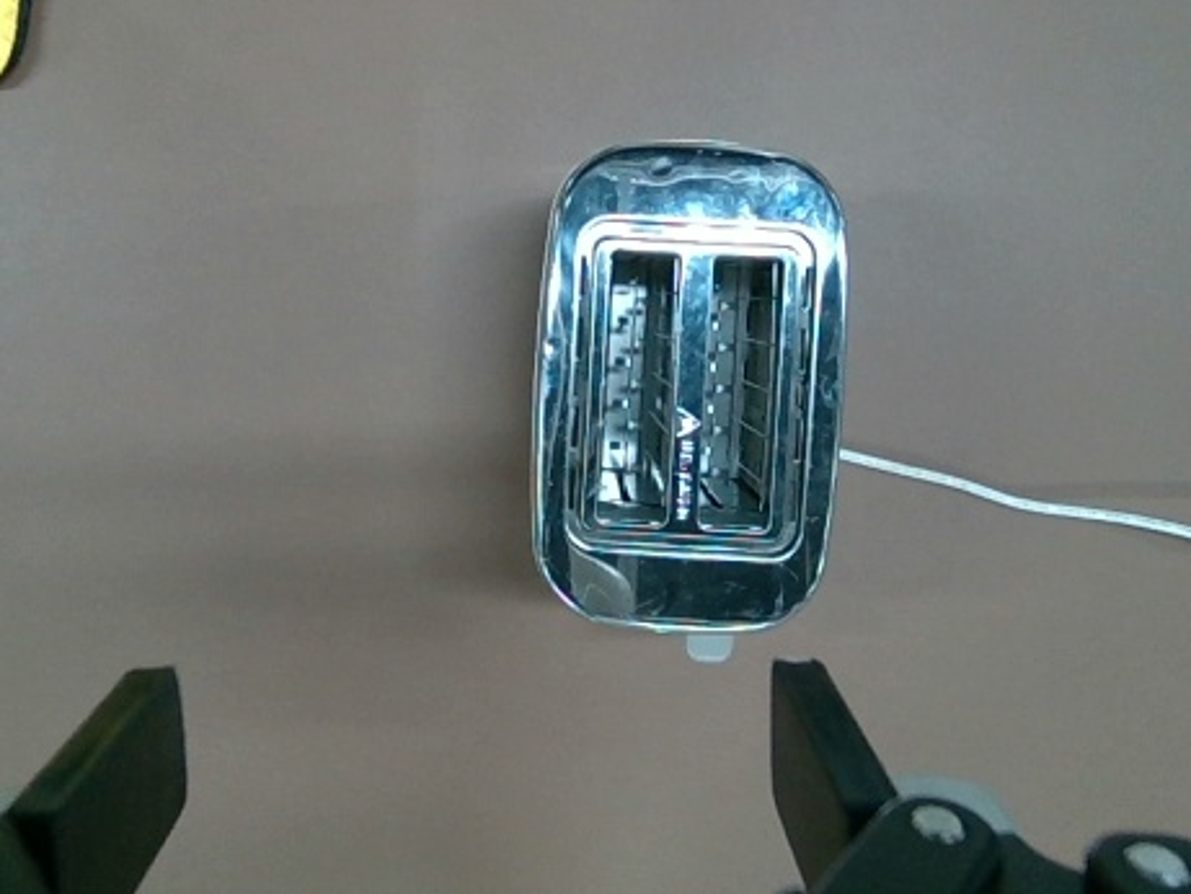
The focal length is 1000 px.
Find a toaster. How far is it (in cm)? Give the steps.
Position in the image: (691, 391)
Opposite edges: (675, 628), (701, 146)
Size in pixels = √((701 − 675)² + (628 − 146)²) = 483 px
Actual size ≈ 24.2 cm
Depth = focal length × actual size ÷ size in pixels = 1000 × 24.2 ÷ 483 = 50.1 cm
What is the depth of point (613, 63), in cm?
68.0
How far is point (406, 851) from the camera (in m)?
0.693
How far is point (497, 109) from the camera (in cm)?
68.2
